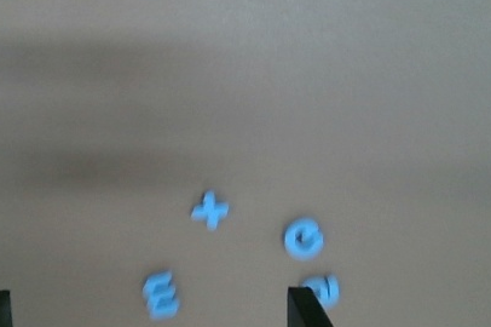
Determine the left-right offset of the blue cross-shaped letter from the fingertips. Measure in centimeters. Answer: Right: 3.7 cm
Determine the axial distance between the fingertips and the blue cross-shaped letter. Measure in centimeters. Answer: 23.5 cm
